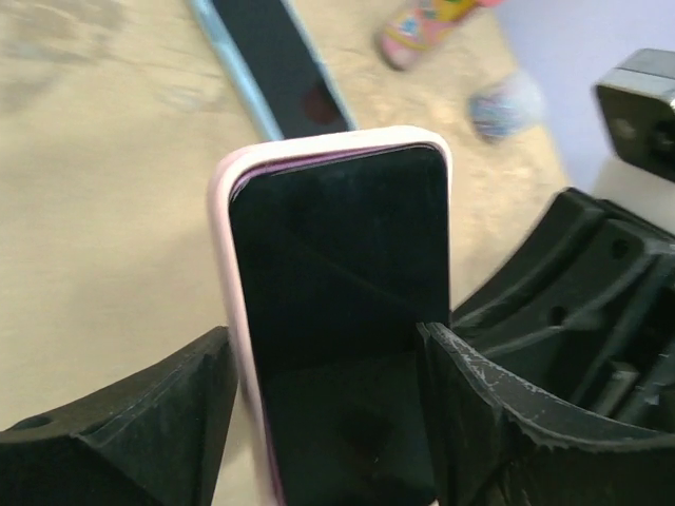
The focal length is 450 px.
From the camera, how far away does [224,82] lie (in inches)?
11.16

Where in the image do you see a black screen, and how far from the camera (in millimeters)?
[338,305], 130 millimeters

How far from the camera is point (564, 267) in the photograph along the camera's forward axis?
0.18 m

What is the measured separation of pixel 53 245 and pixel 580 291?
0.22 metres

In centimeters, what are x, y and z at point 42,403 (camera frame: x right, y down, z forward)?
(-11.9, 6.1, 18.5)

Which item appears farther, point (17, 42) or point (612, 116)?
point (17, 42)

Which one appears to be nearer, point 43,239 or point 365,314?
point 365,314

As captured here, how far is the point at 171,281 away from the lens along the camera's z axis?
0.758 feet

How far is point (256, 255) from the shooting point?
115 millimetres

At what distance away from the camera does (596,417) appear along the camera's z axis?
0.243 ft

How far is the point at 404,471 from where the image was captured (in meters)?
0.16

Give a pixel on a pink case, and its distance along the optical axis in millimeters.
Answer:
(223,242), 111 millimeters

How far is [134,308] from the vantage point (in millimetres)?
217

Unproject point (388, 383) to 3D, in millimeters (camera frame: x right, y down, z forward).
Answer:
(17, 42, 145)

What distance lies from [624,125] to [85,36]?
0.26 m

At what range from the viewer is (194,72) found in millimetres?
272

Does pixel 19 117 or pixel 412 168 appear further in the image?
pixel 19 117

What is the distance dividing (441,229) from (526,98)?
0.38 m

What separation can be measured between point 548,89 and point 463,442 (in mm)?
627
